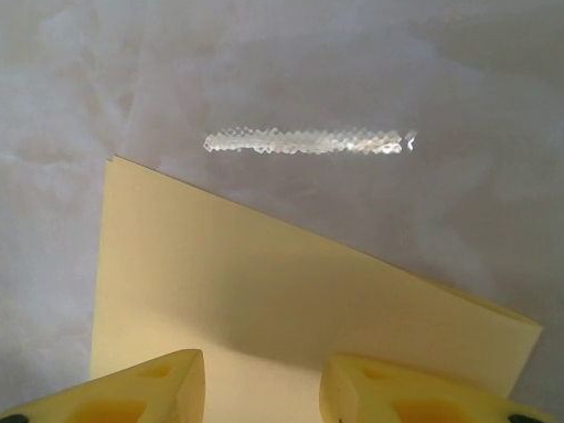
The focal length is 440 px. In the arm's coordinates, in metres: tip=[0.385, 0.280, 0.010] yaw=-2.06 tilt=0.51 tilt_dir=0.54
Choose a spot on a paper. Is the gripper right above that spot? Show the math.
Paper: at (278, 278)
Going straight down, the gripper lands at: (275, 363)
Error right in the image ≈ 0.002 m
Error up in the image ≈ 0.020 m
Image right, in the arm's axes = (cos(yaw), sin(yaw)) = (cos(-2.06), sin(-2.06)) = (-0.470, -0.883)
Image up, in the arm's axes = (-sin(yaw), cos(yaw)) = (0.883, -0.470)
Move = error right × image right + error up × image up = 0.002 × (-0.470, -0.883) + 0.020 × (0.883, -0.470) = (0.017, -0.011) m
New position = tip + move = (0.385, 0.280) + (0.017, -0.011) = (0.402, 0.269) m
Distance to move = √(0.017² + (-0.011)²) = 0.02025 m
Lined up (within 0.02 m)? 0.02025 ≥ 0.02, so no
